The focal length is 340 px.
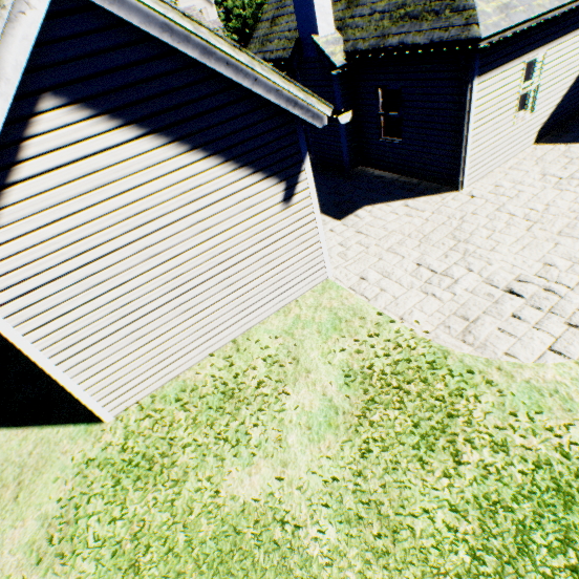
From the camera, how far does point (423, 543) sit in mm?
3588

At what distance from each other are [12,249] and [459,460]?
6142mm

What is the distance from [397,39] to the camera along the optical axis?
334 inches

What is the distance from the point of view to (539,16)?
7.57 meters

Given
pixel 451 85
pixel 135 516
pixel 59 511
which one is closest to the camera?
pixel 135 516

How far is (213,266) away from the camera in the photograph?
19.4ft

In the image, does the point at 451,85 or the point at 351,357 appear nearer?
the point at 351,357

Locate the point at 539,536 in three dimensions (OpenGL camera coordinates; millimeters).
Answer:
(2678, -2644, -3403)

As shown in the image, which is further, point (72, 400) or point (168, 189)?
point (72, 400)

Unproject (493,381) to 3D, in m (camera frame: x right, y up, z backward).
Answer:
(3.04, -1.37, -4.82)

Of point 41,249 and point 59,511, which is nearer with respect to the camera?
point 41,249

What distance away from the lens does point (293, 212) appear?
20.8ft

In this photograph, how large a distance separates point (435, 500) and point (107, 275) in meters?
5.28

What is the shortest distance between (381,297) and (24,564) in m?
6.79

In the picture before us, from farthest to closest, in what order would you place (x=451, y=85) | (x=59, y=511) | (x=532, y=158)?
1. (x=532, y=158)
2. (x=451, y=85)
3. (x=59, y=511)

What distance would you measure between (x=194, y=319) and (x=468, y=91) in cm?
793

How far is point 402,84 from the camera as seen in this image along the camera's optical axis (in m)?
9.11

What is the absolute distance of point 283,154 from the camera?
5745 mm

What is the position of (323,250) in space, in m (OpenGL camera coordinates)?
(0.74, 0.83, -7.17)

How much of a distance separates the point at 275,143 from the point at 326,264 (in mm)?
2816

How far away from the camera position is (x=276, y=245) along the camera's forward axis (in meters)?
6.46

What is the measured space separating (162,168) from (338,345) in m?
4.01

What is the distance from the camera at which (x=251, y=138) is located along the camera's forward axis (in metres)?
5.33
